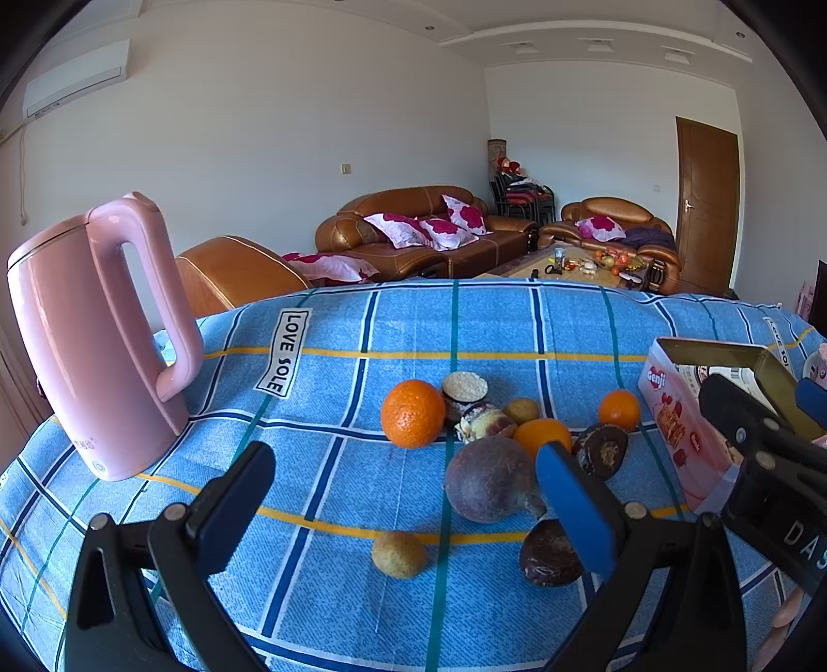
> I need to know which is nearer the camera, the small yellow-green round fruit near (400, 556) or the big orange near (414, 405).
the small yellow-green round fruit
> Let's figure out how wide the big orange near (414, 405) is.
4.2 centimeters
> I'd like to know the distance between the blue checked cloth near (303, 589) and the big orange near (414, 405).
12.9 centimeters
